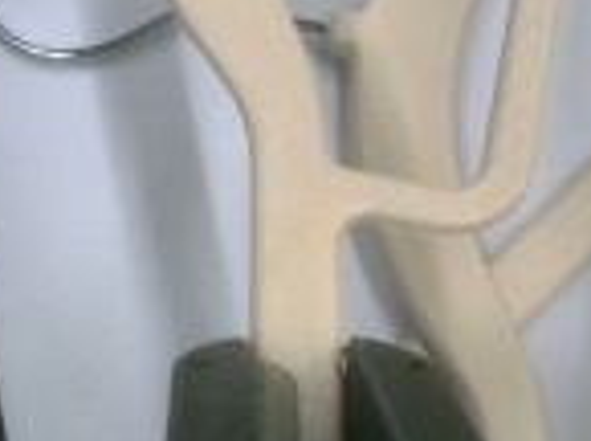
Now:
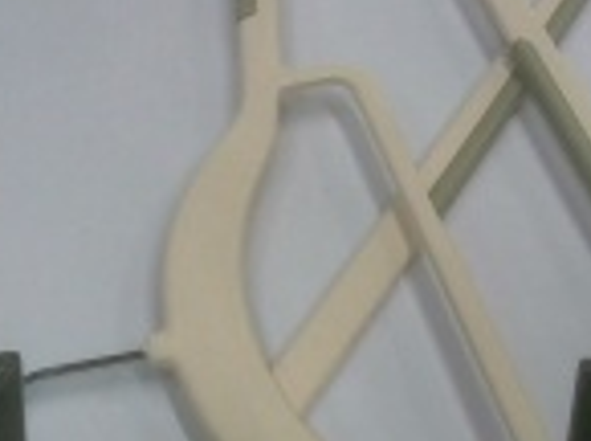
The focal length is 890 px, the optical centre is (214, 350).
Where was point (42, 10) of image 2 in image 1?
out of view
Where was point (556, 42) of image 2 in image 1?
out of view
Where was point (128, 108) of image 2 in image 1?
out of view
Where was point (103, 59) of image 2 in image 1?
out of view
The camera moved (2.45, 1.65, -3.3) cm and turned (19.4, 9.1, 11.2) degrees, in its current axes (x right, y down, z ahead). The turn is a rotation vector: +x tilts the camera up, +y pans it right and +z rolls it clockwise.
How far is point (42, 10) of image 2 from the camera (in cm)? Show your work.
Same point in image 1: out of view, so can't triangulate
Estimated depth ≈ 26.5 cm
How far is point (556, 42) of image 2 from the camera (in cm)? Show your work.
Same point in image 1: out of view, so can't triangulate
Estimated depth ≈ 26.1 cm
